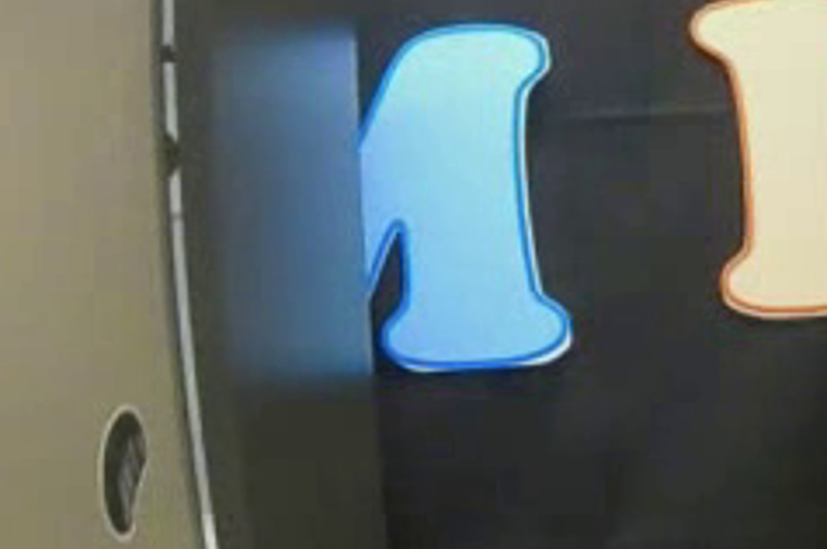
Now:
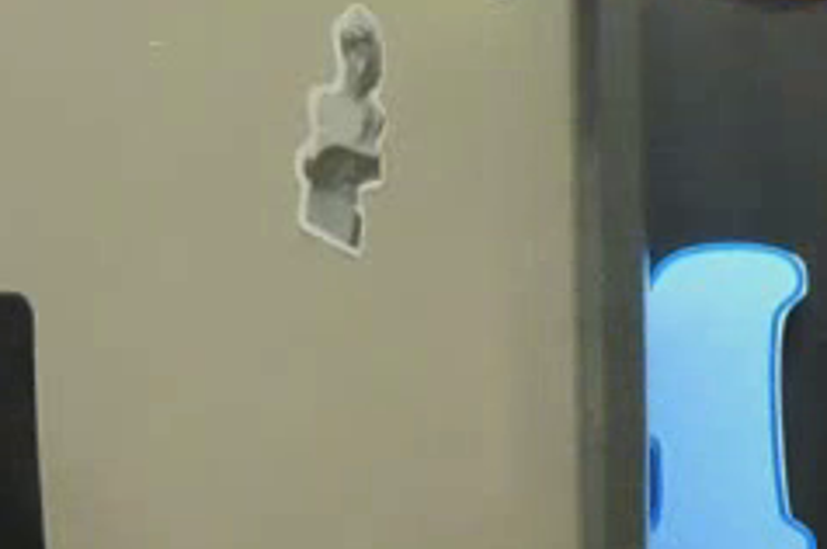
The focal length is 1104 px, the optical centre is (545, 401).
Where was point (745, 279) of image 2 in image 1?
[488, 58]
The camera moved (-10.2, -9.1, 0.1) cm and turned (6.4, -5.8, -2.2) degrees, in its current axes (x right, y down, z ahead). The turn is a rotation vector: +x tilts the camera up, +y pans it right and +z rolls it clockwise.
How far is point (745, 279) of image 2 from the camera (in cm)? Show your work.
Same point in image 1: (488, 58)
Lens distortion: too large to triangulate
Depth by eye ≈ 80.9 cm
